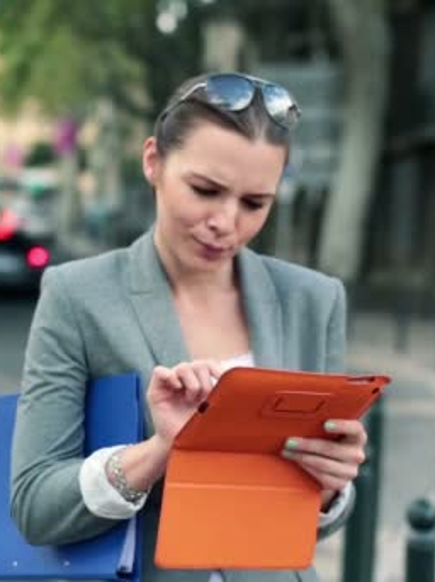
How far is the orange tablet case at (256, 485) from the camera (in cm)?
219.5
